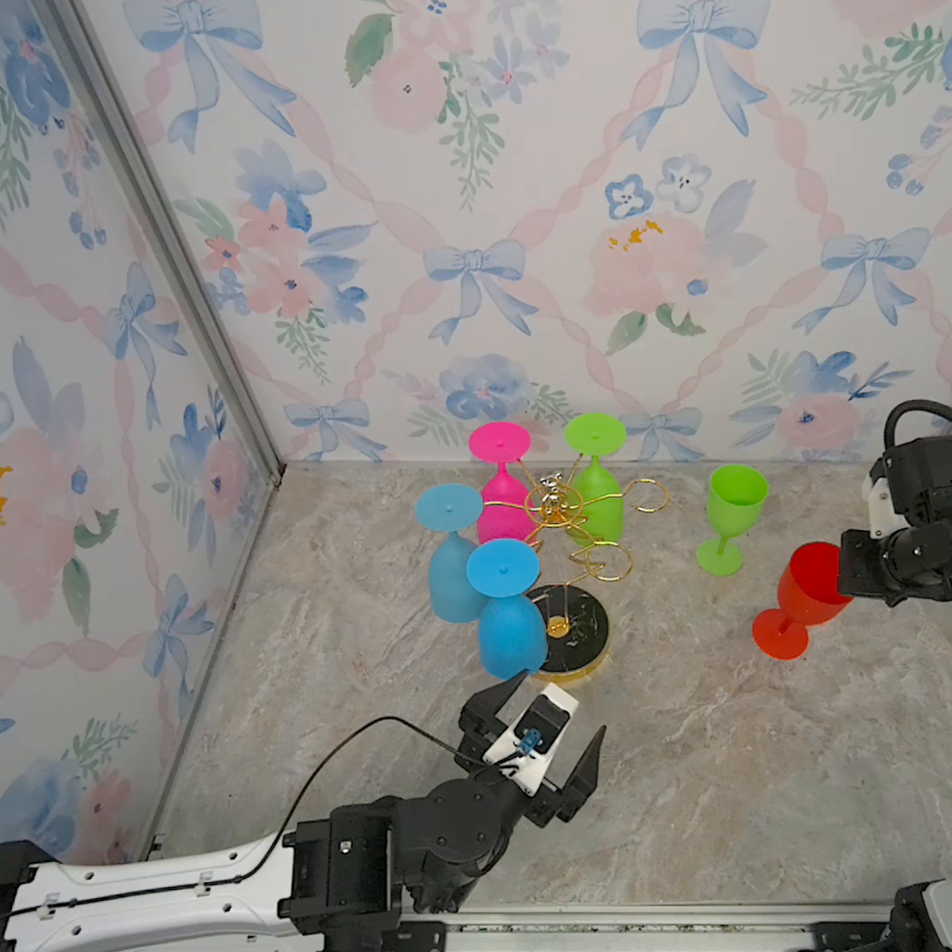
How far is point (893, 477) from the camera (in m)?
0.639
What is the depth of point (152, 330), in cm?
92.4
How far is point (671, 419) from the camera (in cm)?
120.4
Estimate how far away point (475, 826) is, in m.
0.474
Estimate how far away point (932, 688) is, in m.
0.970
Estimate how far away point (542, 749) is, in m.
0.530
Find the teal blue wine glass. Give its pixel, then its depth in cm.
(451, 509), 77.3 cm
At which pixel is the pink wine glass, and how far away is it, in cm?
(508, 511), 77.2 cm
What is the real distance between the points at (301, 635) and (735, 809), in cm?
64.8
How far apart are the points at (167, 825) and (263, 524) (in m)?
0.515
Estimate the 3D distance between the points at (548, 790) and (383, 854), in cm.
13.8
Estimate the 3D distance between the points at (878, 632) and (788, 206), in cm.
61.5
